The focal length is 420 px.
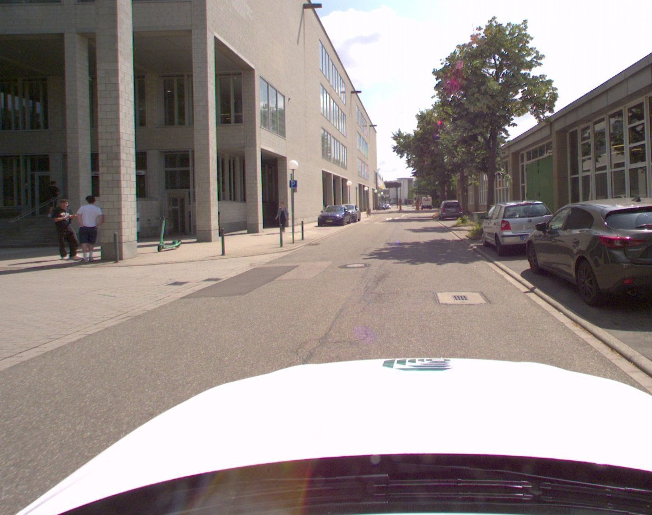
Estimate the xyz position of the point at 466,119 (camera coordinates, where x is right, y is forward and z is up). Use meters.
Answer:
(4.97, 13.67, 4.78)

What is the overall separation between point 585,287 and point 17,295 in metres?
10.0

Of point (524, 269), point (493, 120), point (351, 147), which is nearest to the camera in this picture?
point (524, 269)

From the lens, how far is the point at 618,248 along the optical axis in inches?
185

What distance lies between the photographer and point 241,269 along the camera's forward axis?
11744 millimetres

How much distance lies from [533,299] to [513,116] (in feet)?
35.8

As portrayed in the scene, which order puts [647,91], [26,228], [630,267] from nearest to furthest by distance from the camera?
1. [630,267]
2. [647,91]
3. [26,228]

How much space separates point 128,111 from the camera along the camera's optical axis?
13.6 m

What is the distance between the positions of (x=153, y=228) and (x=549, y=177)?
68.5 feet

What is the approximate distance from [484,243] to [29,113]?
26.7m

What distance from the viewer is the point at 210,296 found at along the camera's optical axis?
8.31m

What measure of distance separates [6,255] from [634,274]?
19.1 m

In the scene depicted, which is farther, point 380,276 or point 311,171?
point 311,171

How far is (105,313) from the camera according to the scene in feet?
24.7

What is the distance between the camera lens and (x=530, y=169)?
817 inches

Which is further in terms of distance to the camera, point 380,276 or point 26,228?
point 26,228

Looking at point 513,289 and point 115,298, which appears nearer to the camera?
point 513,289

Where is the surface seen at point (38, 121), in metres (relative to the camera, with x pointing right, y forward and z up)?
(-15.64, 26.31, 7.73)

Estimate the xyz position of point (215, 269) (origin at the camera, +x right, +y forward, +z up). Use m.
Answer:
(-2.73, 11.82, -0.25)

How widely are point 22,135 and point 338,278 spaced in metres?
25.1

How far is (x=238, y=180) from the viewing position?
92.3ft

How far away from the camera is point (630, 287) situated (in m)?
4.68

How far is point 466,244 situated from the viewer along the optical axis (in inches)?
574
